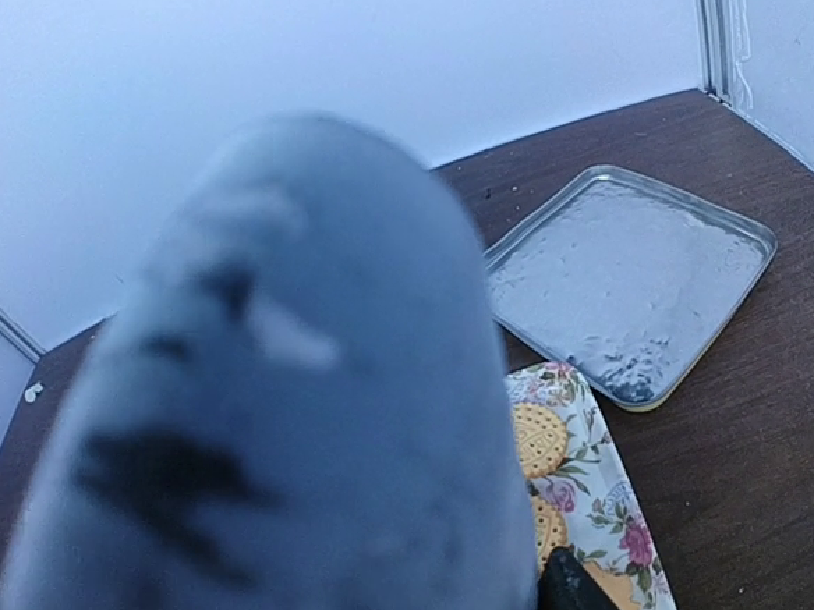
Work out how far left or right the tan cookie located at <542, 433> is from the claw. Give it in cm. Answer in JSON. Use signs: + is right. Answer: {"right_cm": 5.6}
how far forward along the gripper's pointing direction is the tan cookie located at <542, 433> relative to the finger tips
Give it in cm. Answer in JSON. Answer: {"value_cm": 14.2}
